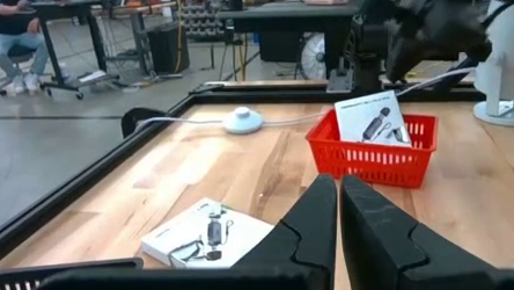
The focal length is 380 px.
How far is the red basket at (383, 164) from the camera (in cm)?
46.7
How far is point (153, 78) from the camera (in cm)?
355.0
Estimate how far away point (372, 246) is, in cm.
7.1
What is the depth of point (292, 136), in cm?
63.0
